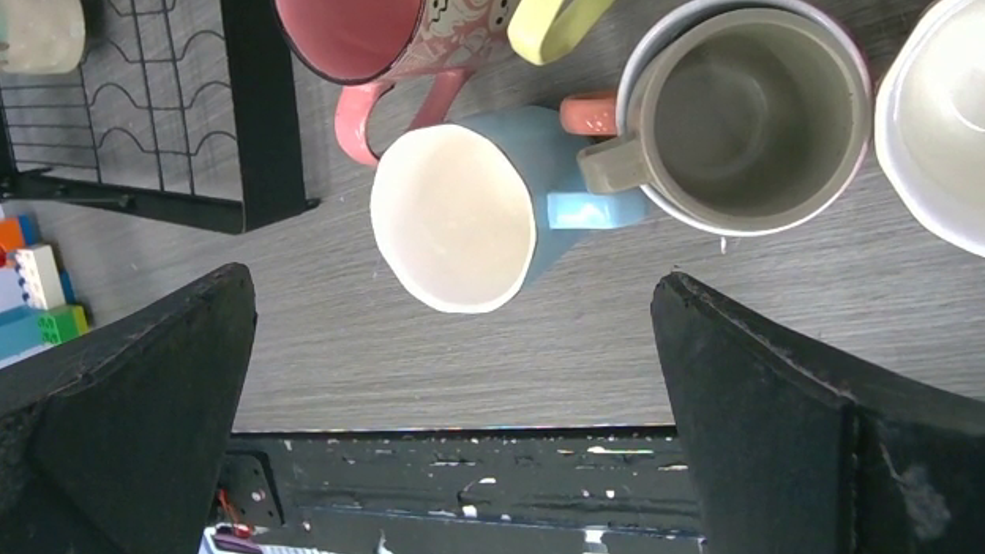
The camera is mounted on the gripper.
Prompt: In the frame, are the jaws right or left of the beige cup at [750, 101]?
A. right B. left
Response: B

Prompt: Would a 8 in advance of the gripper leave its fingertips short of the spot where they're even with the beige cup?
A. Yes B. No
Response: B

